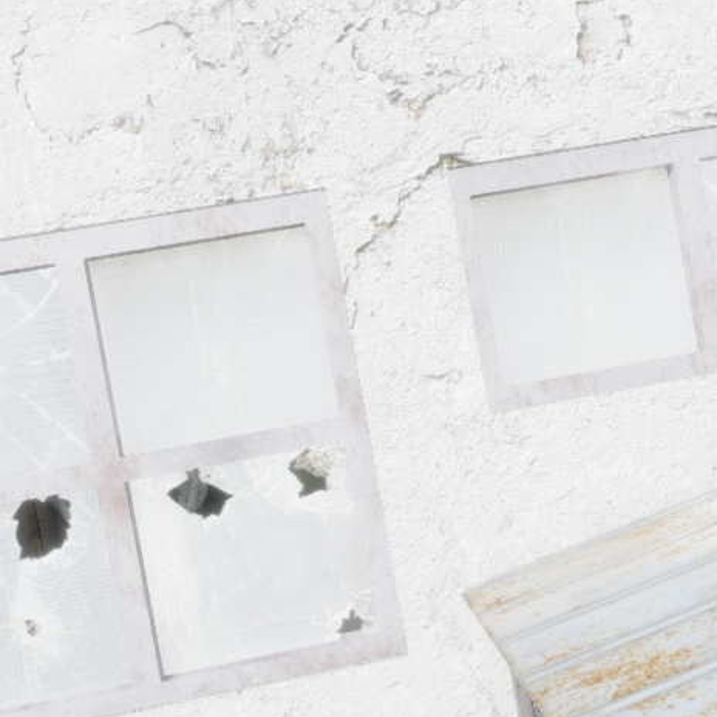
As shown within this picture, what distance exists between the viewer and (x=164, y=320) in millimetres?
14471

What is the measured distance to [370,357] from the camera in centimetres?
261

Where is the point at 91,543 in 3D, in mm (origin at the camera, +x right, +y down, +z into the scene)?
(-4834, 3367, 8616)

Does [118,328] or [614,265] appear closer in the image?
[614,265]

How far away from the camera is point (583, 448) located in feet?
8.73

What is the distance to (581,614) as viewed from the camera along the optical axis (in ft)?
6.56

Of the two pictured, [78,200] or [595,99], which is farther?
[595,99]

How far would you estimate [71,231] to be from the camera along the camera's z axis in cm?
257

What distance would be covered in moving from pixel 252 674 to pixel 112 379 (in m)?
1.73

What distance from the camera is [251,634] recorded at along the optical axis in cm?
847

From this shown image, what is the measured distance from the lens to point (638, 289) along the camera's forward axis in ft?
26.9

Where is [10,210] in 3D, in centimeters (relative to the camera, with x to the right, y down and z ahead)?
(-177, -74, 252)

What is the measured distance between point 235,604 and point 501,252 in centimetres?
1052

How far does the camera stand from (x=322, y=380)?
67.9ft

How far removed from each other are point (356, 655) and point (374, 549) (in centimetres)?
57

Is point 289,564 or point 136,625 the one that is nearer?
point 136,625

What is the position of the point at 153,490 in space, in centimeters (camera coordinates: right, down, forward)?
(-519, 337, 1215)

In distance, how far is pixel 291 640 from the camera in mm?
8019

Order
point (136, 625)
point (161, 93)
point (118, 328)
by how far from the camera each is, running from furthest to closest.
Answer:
point (118, 328), point (161, 93), point (136, 625)

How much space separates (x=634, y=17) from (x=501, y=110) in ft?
2.95

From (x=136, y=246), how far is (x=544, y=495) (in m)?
2.52

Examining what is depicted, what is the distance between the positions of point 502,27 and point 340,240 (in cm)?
144

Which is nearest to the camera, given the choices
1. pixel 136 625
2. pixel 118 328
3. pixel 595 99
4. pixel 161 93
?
pixel 136 625
